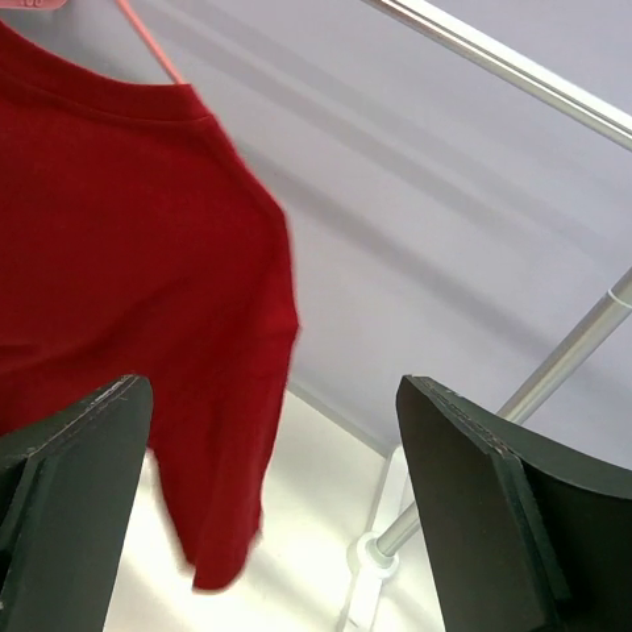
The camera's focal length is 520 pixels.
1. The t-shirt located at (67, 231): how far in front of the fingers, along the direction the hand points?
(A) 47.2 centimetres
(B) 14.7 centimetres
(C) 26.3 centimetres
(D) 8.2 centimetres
(B) 14.7 centimetres
